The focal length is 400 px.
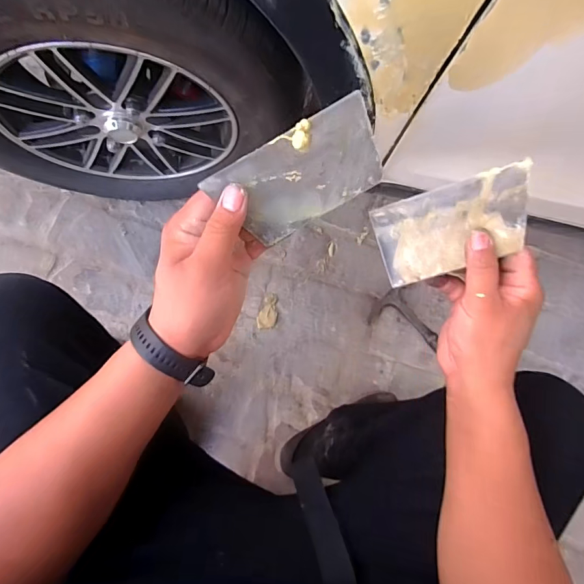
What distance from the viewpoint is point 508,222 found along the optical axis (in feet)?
1.140

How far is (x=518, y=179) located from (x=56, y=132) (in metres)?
0.663

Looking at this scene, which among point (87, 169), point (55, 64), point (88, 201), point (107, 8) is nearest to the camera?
point (107, 8)

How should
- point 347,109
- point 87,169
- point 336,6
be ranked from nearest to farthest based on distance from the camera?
1. point 347,109
2. point 336,6
3. point 87,169

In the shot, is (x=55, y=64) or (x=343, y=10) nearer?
(x=343, y=10)

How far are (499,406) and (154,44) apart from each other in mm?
507

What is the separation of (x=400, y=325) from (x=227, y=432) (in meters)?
0.445

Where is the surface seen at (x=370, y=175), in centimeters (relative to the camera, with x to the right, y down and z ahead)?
(6.3, -9.4, 32.2)

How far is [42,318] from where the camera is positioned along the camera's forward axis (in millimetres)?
361

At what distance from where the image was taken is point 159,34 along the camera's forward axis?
432 millimetres

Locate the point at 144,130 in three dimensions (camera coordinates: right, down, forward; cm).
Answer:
(-23.6, -25.9, 64.4)

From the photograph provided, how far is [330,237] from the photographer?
93.1cm

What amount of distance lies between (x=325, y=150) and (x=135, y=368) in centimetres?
21.9

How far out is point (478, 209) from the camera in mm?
351

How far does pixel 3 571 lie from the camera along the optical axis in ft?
0.885

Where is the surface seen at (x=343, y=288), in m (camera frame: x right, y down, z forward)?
(0.117, -0.008, 0.919)

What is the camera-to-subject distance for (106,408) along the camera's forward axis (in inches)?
11.93

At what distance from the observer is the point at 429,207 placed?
0.361 metres

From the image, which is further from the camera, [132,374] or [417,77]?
[417,77]

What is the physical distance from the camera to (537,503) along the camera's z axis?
0.342 m

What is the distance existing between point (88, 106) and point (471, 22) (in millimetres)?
506

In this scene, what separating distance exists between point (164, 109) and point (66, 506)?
522 mm

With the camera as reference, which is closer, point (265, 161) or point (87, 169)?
point (265, 161)
